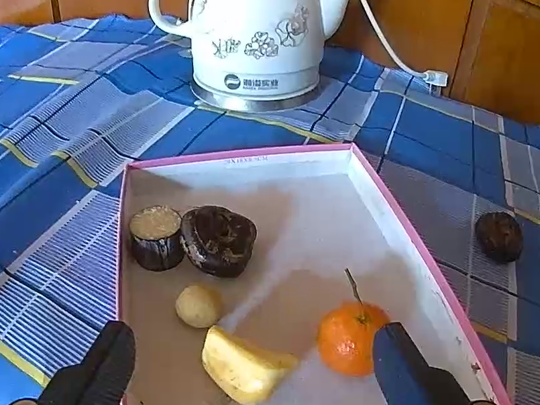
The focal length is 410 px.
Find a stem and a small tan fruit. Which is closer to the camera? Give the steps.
Stem: pixel (354, 288), depth: about 25.9 cm
Small tan fruit: pixel (197, 304), depth: about 22.3 cm
Comparison: 22.3 < 25.9
Answer: small tan fruit
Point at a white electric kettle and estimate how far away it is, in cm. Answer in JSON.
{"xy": [256, 31], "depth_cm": 37.6}
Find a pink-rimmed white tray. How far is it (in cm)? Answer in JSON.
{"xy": [418, 251], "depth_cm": 25.2}
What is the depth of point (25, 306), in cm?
23.6
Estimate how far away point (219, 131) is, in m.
0.396
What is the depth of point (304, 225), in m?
0.301
